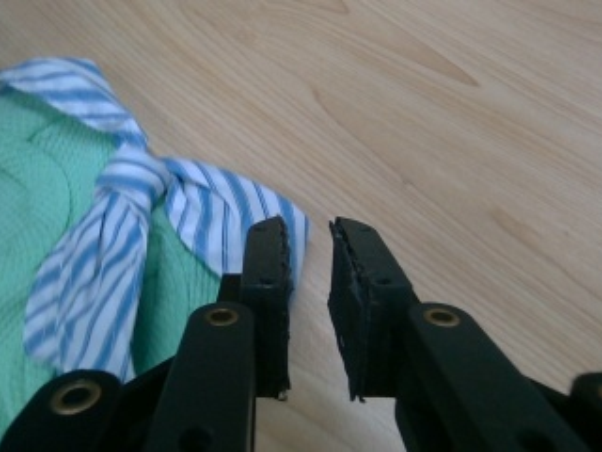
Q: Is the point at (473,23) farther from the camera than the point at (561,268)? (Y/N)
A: Y.
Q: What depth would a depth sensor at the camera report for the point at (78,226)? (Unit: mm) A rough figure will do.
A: It's 118 mm away.
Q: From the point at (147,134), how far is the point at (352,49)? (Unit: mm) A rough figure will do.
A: Estimated: 102 mm.
